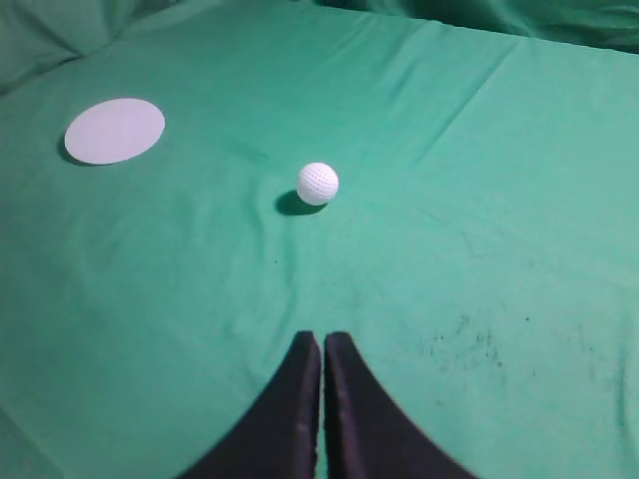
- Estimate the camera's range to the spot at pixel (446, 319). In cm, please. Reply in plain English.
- Depth: 37.0 centimeters.
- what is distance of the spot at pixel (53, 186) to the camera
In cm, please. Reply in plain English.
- Close to 57.1 centimeters.
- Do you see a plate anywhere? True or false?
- true
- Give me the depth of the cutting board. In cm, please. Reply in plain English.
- I can't find the cutting board in this picture.
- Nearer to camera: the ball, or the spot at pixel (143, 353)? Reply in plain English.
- It's the spot at pixel (143, 353).
